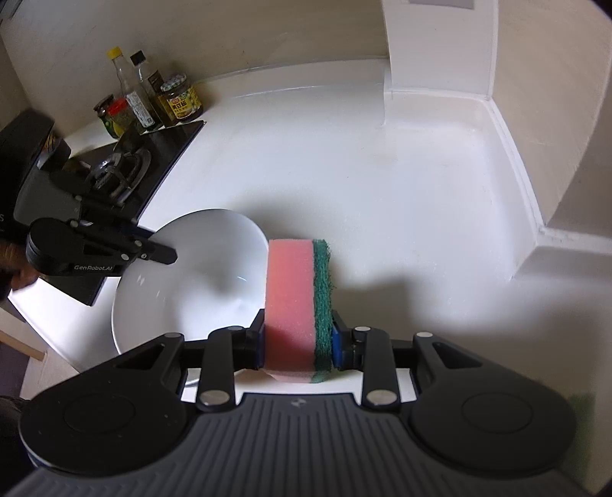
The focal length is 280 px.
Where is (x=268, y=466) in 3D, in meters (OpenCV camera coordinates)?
(-0.005, 0.038, 0.038)

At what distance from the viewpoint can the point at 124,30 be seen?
436 millimetres

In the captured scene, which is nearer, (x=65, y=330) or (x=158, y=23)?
(x=65, y=330)

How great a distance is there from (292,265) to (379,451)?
96 millimetres

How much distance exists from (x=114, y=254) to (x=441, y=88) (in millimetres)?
430

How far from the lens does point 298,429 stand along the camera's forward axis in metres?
0.05

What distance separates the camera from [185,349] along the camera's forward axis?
0.08m

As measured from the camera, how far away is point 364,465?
0.122 feet

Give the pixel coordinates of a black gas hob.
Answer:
(126,168)

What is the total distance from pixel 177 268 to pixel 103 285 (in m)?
0.21

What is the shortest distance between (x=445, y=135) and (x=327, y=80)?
0.873ft

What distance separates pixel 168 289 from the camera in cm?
22.7

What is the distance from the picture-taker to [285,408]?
0.175ft

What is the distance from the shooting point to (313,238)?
0.992ft

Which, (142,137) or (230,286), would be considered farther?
(142,137)

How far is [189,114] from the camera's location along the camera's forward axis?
0.55m

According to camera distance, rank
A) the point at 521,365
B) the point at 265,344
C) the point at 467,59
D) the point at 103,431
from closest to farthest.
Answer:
the point at 103,431 → the point at 265,344 → the point at 521,365 → the point at 467,59

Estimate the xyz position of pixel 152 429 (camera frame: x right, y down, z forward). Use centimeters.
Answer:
(-2.8, 3.6, 4.2)
